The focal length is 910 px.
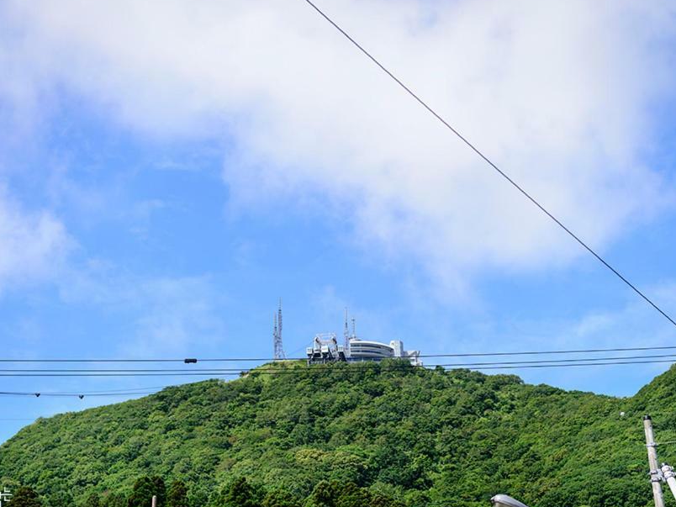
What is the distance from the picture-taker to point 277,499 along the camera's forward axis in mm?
75608

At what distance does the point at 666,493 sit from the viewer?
7616 cm

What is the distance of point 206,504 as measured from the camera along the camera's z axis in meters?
79.5

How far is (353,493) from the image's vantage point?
7813cm

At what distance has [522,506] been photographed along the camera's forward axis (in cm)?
1893
